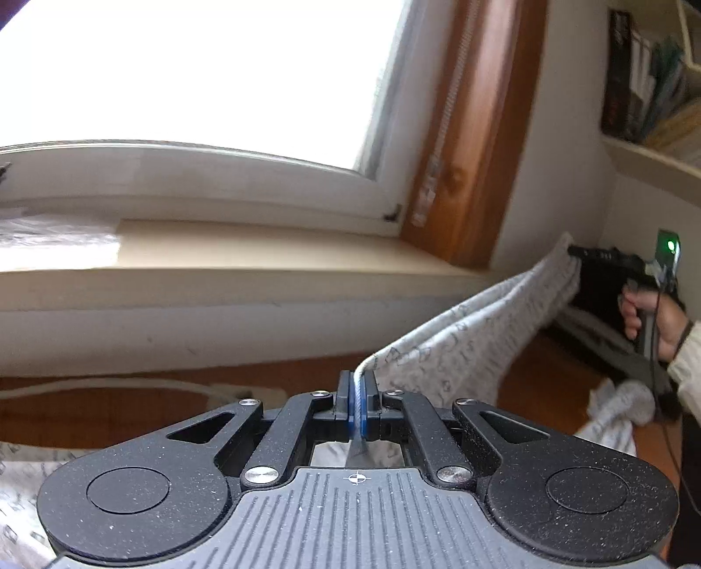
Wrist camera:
Operator: How far does the spot at (328, 226) lie from the point of view of this shot?
Robot: roughly 0.377 m
Operator: Between the wooden table at (109, 407) and the spot at (413, 138), which is further from where the shot was taken?
Robot: the spot at (413, 138)
Operator: Depth check: is the spot at (373, 168) in front of the spot at (289, 234) from the camera's point of view? Return a boolean.
Robot: false
Operator: The spot at (584, 298): less than 0.3 m from camera? Return a boolean.
Robot: false
Operator: From the camera, how far is the spot at (443, 131)?
Robot: roughly 0.363 m
